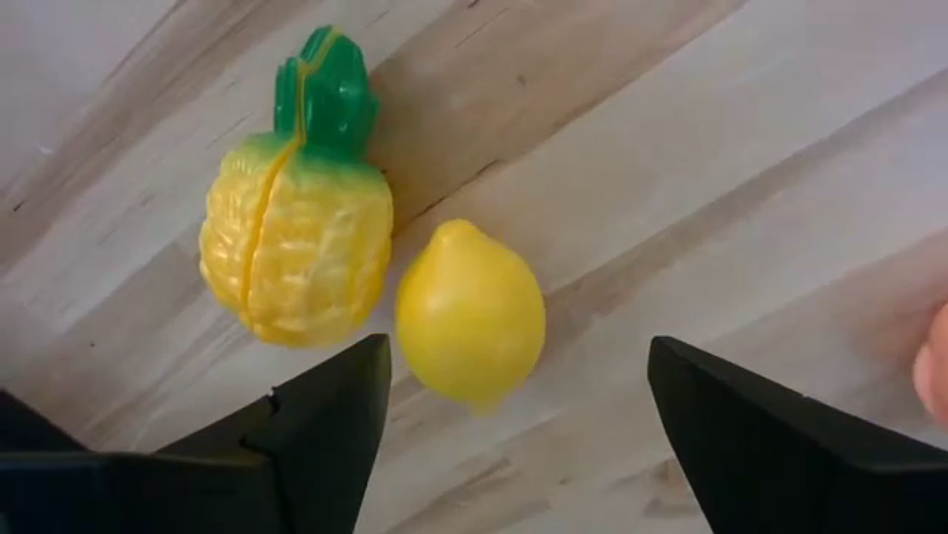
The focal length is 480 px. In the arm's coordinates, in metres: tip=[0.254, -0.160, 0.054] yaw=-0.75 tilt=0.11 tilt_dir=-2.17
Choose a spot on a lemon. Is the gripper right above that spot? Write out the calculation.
Lemon: pixel (470, 315)
Going straight down, the gripper lands at: (509, 278)
Error right in the image ≈ -0.012 m
Error up in the image ≈ -0.007 m
Image right, in the arm's axes = (cos(yaw), sin(yaw)) = (cos(-0.75), sin(-0.75)) = (0.732, -0.682)
Image up, in the arm's axes = (-sin(yaw), cos(yaw)) = (0.682, 0.732)
Move = error right · image right + error up · image up = -0.012 · (0.732, -0.682) + (-0.007) · (0.682, 0.732) = (-0.014, 0.003) m
Target = tip + move = (0.254, -0.160) + (-0.014, 0.003) = (0.240, -0.157) m
Distance to move = √((-0.014)² + 0.003²) = 0.014 m
Lined up (within 0.02 m)? 0.014 < 0.02, so yes
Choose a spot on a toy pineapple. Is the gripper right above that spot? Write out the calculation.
Toy pineapple: pixel (298, 238)
Going straight down, the gripper lands at: (509, 278)
Error right in the image ≈ -0.058 m
Error up in the image ≈ 0.016 m
Image right, in the arm's axes = (cos(yaw), sin(yaw)) = (cos(-0.75), sin(-0.75)) = (0.732, -0.682)
Image up, in the arm's axes = (-sin(yaw), cos(yaw)) = (0.682, 0.732)
Move = error right · image right + error up · image up = -0.058 · (0.732, -0.682) + 0.016 · (0.682, 0.732) = (-0.032, 0.051) m
Target = tip + move = (0.254, -0.160) + (-0.032, 0.051) = (0.222, -0.109) m
Distance to move = √((-0.032)² + 0.051²) = 0.060 m
Lined up (within 0.02 m)? 0.060 ≥ 0.02, so no
